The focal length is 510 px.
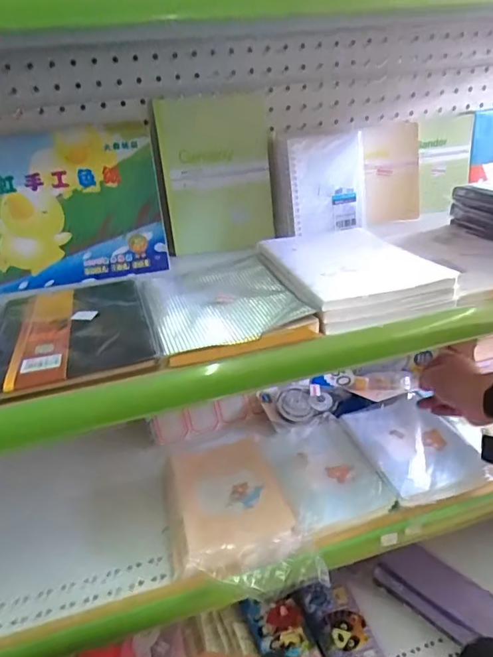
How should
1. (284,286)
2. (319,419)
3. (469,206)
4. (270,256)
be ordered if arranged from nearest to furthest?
(284,286) < (270,256) < (469,206) < (319,419)

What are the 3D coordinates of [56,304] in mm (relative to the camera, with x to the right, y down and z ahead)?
(-204, -25, 544)

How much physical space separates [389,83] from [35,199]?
0.541m

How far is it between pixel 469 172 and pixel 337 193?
9.82 inches

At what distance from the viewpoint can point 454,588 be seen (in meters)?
0.816

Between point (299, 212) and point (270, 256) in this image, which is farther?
point (299, 212)

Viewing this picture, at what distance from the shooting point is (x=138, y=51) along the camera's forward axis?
632 millimetres

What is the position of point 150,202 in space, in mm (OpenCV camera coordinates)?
(-126, -166, 662)

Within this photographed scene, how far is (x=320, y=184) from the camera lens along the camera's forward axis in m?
0.704

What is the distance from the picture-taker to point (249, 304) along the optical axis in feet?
1.693

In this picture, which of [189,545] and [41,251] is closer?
[189,545]

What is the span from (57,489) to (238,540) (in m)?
0.280

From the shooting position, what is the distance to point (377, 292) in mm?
471

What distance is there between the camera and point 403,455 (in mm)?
676

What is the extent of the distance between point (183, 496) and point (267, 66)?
23.16 inches

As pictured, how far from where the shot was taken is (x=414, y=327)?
0.483m

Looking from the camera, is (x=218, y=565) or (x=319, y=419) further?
(x=319, y=419)

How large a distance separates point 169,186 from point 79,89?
0.158 metres

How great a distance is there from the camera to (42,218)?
63.6cm

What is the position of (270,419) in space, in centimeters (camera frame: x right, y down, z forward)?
(3.8, 14.5, 80.1)

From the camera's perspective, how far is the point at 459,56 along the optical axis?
0.762m

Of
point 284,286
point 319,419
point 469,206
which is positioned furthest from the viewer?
point 319,419

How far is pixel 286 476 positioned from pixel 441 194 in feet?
1.646
